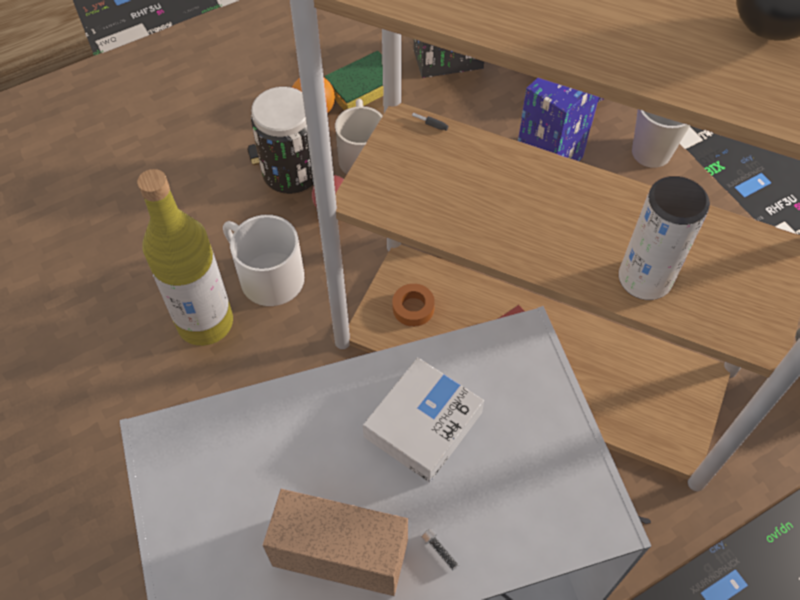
Input: Distance to the jar at (282, 140) exceeds distance to the can at (663, 236) by how much?
Output: 16.8 in
Input: Distance to point (99, 59) exceeds distance to point (741, 361) by how much?
Output: 24.1 in
Input: Distance to point (371, 350) exceeds distance to the plug at (432, 122) by how much?
Output: 7.4 in
Input: Distance to point (227, 249) exceeds distance to point (493, 244) by how much?
Output: 14.0 in
Input: Distance to point (418, 50) exceeds distance to point (267, 291) by how much?
Output: 9.3 in
Input: The can at (663, 236) from the jar at (282, 140), distance?
Output: 23.6 in
Input: Kindly provide the distance between the plug at (432, 122) and point (371, 350).
Output: 13.0 in
